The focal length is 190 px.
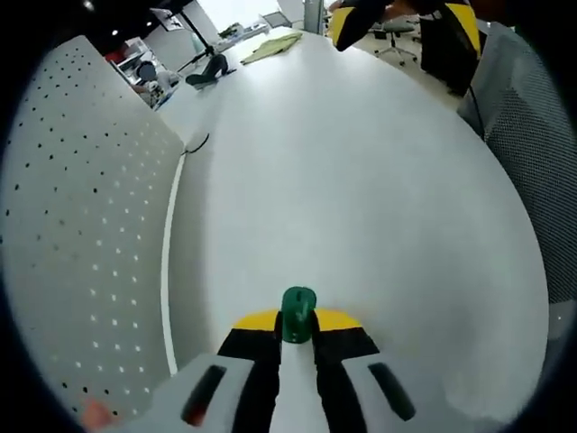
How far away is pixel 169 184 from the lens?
0.251 meters

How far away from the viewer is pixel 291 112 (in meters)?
0.239

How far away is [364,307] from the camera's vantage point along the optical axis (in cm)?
12.0

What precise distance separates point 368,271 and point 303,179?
4.12 inches

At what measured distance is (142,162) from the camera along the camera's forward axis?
0.200 m

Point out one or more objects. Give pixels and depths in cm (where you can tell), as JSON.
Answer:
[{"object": "green hook assembly", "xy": [298, 315], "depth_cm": 11.7}, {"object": "white perforated mounting plate", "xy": [81, 234]}]

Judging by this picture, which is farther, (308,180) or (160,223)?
(160,223)

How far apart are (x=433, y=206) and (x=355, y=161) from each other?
8.4cm

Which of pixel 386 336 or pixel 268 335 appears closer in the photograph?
pixel 268 335

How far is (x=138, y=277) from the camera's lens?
154 mm

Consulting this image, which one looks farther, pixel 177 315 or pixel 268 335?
pixel 177 315

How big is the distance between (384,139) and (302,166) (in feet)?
0.305

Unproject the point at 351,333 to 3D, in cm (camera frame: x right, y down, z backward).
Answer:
(2.5, 4.9, -7.0)

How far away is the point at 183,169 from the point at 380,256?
31.8cm

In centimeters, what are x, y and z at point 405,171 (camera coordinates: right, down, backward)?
(10.3, -4.5, -14.9)

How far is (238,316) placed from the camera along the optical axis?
14.8 cm

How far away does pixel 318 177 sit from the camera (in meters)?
0.178

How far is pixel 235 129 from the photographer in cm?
27.1
